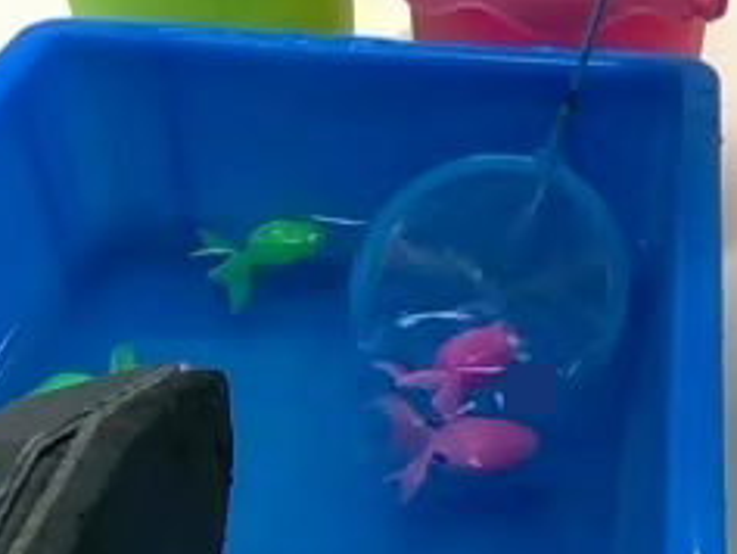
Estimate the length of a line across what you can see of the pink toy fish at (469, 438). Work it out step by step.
Physical size ≈ 3.3 cm
Edge pixels: (399, 448), (531, 431)
Apparent size = √((531 - 399)² + (448 - 431)²) = 133 px
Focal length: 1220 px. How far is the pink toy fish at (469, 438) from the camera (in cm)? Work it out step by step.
Depth = focal length × physical size / apparent size = 1220 × 3.3 / 133 = 30.3 cm
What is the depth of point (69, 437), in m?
0.07
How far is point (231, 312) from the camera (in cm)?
34.8
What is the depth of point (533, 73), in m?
0.31
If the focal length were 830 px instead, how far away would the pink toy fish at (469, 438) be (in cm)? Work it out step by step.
Depth = focal length × physical size / apparent size = 830 × 3.3 / 133 = 20.6 cm
